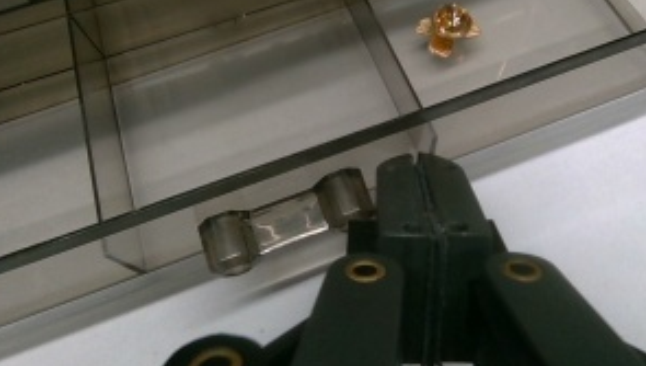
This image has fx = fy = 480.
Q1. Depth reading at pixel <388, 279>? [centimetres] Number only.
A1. 6.5

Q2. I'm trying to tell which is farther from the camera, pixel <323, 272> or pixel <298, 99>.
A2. pixel <298, 99>

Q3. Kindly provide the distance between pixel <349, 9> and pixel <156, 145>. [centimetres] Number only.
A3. 6.8

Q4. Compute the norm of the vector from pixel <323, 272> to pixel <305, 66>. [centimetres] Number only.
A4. 6.0

